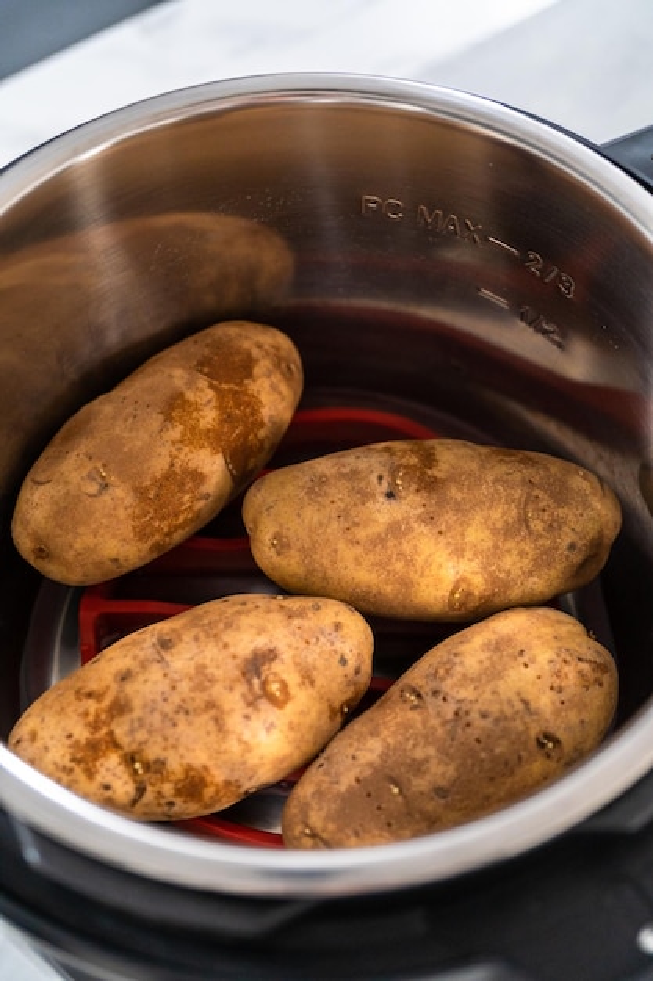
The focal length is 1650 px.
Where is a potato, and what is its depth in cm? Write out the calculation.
Location: (431, 527)
Edge pixels: (246, 527), (619, 527)
Size in the image = 619 - 246 = 373 px
True size ~ 12.4 cm
Distance from the camera = focal length * true size / size in the image = 1650 * 12.4 / 373 = 54.9 cm
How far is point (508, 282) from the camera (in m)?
0.59
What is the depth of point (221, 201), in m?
0.58
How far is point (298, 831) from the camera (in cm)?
49.3
